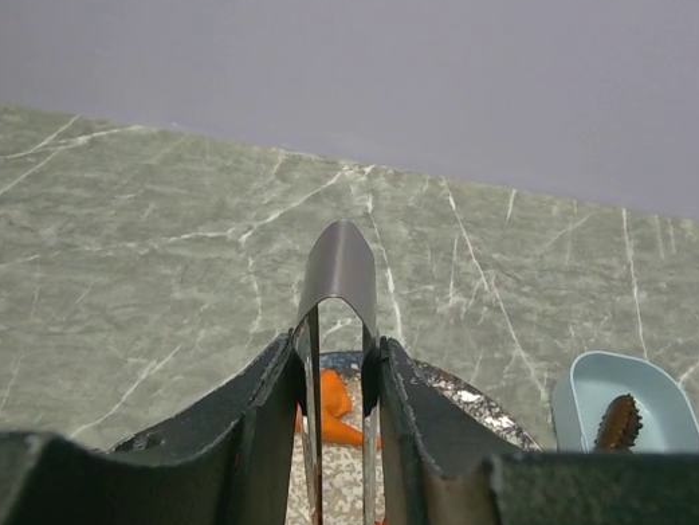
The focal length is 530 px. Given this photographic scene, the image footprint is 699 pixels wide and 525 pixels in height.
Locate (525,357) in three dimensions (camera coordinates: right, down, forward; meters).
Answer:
(0.157, 0.085, 0.462)

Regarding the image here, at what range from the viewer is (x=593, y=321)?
20.03 inches

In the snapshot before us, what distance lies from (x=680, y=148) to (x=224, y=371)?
1.863 ft

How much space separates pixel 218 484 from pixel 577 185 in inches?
26.11

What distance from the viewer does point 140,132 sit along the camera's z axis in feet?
1.92

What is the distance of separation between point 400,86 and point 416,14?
0.07 m

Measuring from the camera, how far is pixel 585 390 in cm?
43.8

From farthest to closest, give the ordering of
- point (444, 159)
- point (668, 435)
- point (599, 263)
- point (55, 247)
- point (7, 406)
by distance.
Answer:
1. point (444, 159)
2. point (599, 263)
3. point (55, 247)
4. point (668, 435)
5. point (7, 406)

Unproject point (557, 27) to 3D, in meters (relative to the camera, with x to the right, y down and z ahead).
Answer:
(0.205, -0.231, 0.520)

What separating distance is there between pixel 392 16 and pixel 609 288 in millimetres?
356

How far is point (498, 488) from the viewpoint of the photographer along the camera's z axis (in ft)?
0.11

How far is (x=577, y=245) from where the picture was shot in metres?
0.59

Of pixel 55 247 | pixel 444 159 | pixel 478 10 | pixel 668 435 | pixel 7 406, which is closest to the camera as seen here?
pixel 7 406

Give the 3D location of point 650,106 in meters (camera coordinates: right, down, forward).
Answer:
(0.330, -0.171, 0.572)

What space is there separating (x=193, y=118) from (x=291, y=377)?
532mm

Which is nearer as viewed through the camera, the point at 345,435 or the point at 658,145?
the point at 345,435

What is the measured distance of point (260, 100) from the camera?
0.58 metres

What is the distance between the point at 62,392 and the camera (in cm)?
36.5

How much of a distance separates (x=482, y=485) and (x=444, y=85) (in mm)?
573

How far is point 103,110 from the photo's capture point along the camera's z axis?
1.935 feet

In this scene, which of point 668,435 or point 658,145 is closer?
point 668,435

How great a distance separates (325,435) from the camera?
14.18 inches
